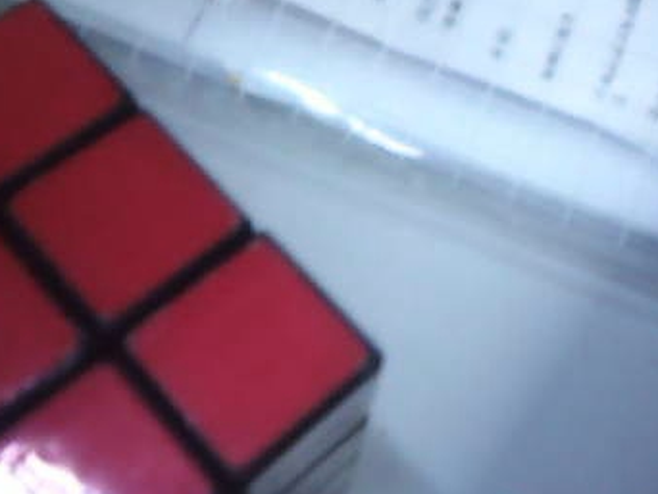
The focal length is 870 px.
Operator: How far does the camera sit from pixel (462, 179)?
Robot: 15.3 cm.
Operator: Has pixel (243, 233) got more than 20 cm of space between it and the camera?
Robot: No.
Operator: What distance separates pixel (308, 64) from pixel (635, 252)?
Robot: 6.7 cm.
Operator: Which would the camera see as farther away: pixel (635, 252) or pixel (183, 431)?
Robot: Pixel (635, 252).
Operator: Depth to pixel (308, 64), please.
Robot: 15.9 cm.
Operator: So how far away from us is pixel (595, 241) in this picture?
Robot: 14.9 cm.
Operator: Is pixel (297, 168) nearer than 22 cm to the camera or not?
Robot: Yes.
